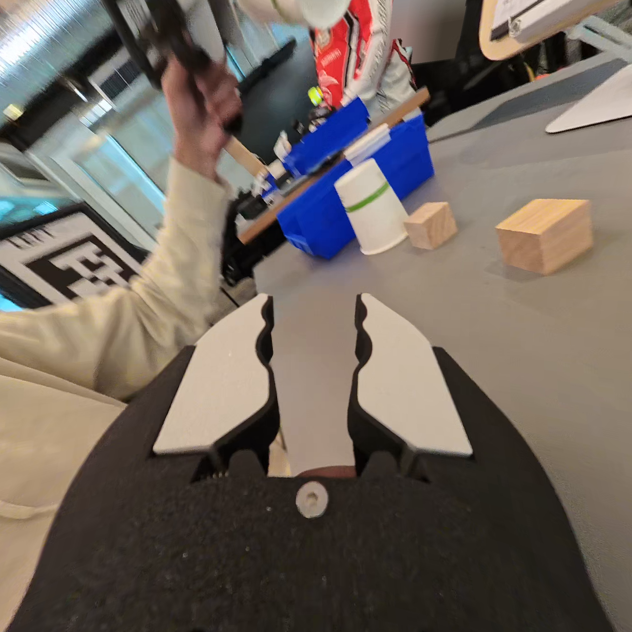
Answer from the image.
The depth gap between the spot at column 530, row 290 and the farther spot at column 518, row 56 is 960 mm.
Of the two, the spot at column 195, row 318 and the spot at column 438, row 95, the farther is the spot at column 438, row 95.
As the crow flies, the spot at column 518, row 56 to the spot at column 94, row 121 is 4627 mm.
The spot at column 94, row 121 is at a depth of 3450 mm.
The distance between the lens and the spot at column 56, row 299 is 517 mm.
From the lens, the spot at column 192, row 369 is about 82 mm away.
